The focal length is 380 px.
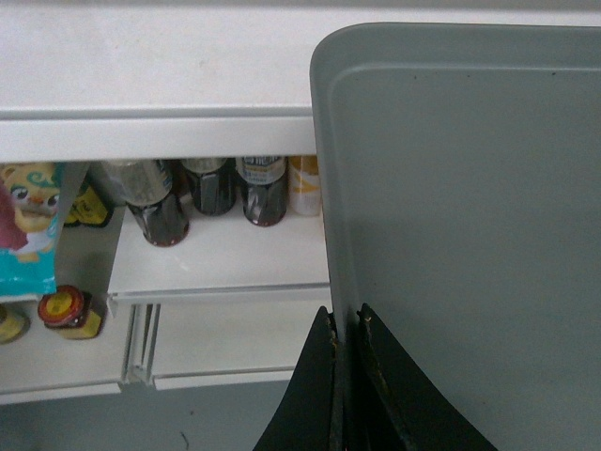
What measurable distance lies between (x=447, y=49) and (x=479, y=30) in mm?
14

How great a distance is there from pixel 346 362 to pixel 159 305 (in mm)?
781

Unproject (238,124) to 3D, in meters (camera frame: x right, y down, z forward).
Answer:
(-0.049, -0.076, 0.266)

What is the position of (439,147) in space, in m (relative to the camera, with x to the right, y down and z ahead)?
(0.049, -0.032, 0.142)

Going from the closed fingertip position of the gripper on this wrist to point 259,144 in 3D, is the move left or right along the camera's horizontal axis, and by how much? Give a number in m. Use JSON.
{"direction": "left", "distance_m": 0.044}

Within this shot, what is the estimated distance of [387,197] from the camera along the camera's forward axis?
0.419 ft

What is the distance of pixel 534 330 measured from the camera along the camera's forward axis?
4.15 inches

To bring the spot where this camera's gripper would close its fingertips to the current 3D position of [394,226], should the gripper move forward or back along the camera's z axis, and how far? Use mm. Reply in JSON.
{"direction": "forward", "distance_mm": 21}

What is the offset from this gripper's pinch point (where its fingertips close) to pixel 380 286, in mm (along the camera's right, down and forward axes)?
(12, -7, 10)

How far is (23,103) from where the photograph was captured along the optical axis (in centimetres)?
26.2

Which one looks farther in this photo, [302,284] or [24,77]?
[302,284]

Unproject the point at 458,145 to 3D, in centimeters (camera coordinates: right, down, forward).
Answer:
(5.7, -3.3, 14.3)

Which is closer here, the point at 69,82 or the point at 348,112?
the point at 348,112

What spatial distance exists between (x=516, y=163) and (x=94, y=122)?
25.8cm

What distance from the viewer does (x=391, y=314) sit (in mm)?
105

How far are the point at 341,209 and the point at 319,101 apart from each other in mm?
49

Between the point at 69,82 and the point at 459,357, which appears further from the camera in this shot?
the point at 69,82

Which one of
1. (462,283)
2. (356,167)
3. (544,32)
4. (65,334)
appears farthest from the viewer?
(65,334)

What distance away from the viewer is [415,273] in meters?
0.112

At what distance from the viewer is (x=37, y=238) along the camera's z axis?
0.447m

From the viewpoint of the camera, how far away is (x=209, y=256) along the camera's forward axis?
0.548m

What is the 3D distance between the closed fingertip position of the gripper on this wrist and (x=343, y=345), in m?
0.012

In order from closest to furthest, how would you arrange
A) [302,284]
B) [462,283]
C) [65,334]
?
[462,283] < [302,284] < [65,334]

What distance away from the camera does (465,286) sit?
0.112m

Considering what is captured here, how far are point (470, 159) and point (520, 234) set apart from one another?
0.110 ft

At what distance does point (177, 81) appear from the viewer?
0.282m

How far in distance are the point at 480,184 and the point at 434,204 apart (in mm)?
20
